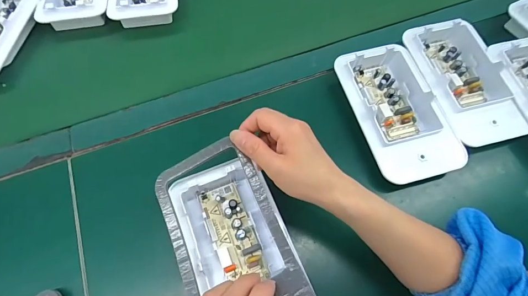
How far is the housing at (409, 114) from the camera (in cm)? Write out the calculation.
Endpoints: (371, 48), (431, 178)
Physical size ≈ 17.1 cm
Size in the image = sqrt((431 - 371)^2 + (178 - 48)^2) = 143 px
Focal length ≈ 310 px
Distance = focal length * physical size / size in the image = 310 * 17.1 / 143 = 37.1 cm
